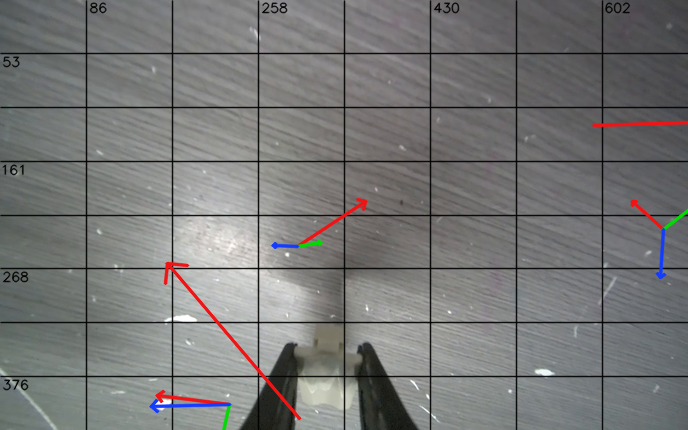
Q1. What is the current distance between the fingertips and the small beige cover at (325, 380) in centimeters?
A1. around 0.8 centimeters

